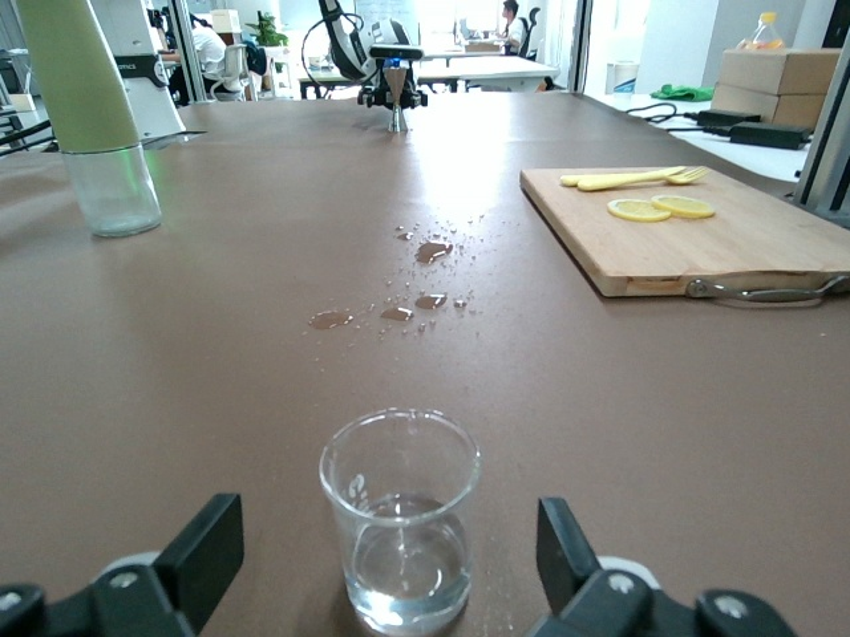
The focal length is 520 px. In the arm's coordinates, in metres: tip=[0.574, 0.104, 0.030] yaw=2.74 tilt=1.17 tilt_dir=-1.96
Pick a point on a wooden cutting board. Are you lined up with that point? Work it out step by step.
Wooden cutting board: pixel (760, 244)
Going straight down, the gripper lands at: (400, 569)
Gap right in the image ≈ 0.283 m
Gap up in the image ≈ 0.273 m
Image right, in the arm's axes = (cos(yaw), sin(yaw)) = (cos(2.74), sin(2.74)) = (-0.920, 0.391)
Image up, in the arm's axes = (-sin(yaw), cos(yaw)) = (-0.391, -0.920)
Move = gap right × image right + gap up × image up = 0.283 × (-0.920, 0.391) + 0.273 × (-0.391, -0.920) = (-0.367, -0.141) m
New position = tip + move = (0.574, 0.104) + (-0.367, -0.141) = (0.207, -0.037) m
Distance to move = √((-0.367)² + (-0.141)²) = 0.393 m
Lined up (within 0.02 m)? 0.393 ≥ 0.02, so no
